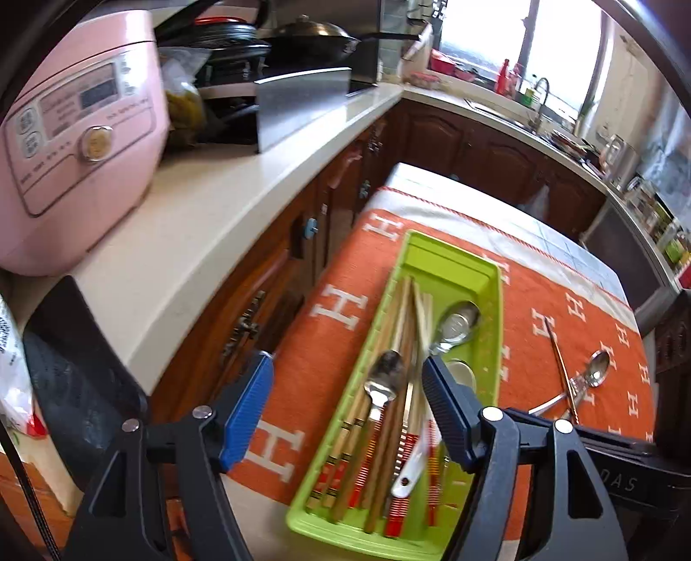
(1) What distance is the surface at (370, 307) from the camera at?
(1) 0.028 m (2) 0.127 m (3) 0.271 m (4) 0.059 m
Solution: 3
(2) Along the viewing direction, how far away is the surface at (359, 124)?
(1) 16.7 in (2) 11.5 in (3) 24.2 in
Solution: 1
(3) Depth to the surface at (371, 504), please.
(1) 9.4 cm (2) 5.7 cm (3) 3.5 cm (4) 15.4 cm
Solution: 4
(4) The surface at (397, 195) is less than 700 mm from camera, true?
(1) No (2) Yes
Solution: 2
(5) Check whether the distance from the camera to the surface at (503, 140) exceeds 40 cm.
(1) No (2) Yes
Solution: 2
